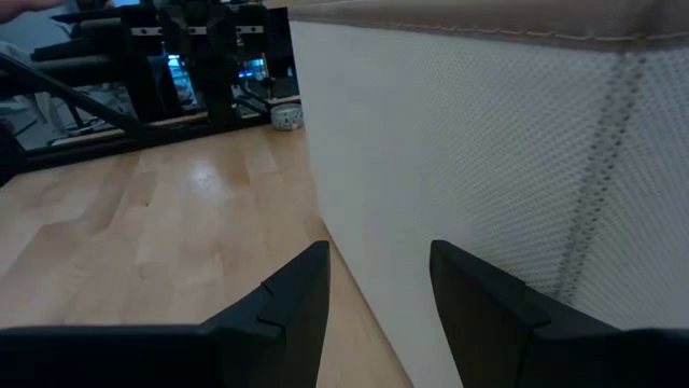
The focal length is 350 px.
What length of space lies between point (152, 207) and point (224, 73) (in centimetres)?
30.8

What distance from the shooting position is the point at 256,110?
70.2 cm

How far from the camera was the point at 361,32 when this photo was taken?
0.143 metres

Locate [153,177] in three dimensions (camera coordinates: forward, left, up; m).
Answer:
(0.539, 0.301, 0.029)

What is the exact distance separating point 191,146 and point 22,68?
0.892 ft

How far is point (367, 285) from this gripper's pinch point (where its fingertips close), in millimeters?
157

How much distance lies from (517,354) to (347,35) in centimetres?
14.3

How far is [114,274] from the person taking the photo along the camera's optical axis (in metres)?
0.339

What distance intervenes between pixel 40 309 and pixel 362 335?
286mm

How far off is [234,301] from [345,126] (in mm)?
184

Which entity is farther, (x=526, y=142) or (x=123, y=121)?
(x=123, y=121)

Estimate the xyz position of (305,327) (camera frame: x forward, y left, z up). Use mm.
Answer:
(72, 9, -27)

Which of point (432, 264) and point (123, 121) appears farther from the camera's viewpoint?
point (123, 121)

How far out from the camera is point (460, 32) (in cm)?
8.6

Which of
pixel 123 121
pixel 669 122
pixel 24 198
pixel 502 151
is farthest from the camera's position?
pixel 123 121

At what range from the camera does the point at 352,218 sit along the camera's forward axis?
0.244 m

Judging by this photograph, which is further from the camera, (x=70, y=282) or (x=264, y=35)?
(x=264, y=35)

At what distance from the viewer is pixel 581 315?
0.203 ft

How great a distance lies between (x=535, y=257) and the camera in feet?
0.270

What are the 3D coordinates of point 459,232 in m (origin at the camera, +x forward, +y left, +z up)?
(0.111, -0.036, -0.012)

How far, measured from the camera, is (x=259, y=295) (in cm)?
7.0

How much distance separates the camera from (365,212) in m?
0.210

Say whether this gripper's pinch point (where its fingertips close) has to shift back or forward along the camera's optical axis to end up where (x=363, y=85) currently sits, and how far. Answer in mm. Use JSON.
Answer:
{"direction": "forward", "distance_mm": 47}

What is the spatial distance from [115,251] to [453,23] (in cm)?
40.9

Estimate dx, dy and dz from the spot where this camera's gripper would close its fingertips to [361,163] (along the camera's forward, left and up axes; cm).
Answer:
(8.2, 0.3, 3.6)

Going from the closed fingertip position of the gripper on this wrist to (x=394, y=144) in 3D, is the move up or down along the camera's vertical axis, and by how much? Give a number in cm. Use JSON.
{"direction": "up", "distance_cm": 3.9}

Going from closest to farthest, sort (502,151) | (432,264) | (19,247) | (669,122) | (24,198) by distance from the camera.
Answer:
(669,122)
(502,151)
(432,264)
(19,247)
(24,198)
